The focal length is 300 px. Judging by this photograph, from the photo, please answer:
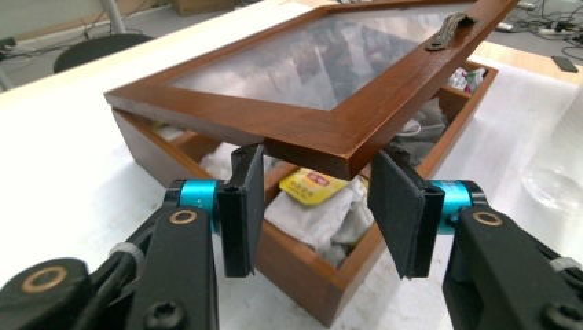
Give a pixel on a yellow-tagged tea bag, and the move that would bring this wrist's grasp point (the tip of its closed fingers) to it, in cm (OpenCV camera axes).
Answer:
(312, 187), offset (0.1, 0.6, 4.3)

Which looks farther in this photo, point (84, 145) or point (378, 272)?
point (84, 145)

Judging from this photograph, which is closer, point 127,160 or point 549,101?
point 127,160

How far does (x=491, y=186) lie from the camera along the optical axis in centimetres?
23.4

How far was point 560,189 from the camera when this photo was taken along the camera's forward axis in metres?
0.209

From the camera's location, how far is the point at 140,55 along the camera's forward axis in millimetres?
404

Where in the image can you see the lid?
[323,83]

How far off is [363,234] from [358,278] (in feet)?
0.070

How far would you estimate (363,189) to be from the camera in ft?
0.532

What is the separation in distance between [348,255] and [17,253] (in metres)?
0.199

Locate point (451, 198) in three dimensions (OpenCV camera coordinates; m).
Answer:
(0.043, 0.009, 0.078)

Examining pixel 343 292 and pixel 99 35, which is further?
pixel 99 35

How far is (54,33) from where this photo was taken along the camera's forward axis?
1.992m

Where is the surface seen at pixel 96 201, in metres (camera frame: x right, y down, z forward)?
(-0.138, 0.027, 0.211)

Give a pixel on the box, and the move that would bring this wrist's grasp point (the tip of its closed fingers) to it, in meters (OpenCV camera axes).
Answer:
(303, 274), offset (-0.005, 0.044, 0.024)

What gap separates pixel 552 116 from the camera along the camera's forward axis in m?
0.306

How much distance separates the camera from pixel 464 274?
0.072m

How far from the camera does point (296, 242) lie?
133 millimetres

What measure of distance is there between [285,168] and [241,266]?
0.091 metres

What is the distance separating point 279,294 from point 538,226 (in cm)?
18.7
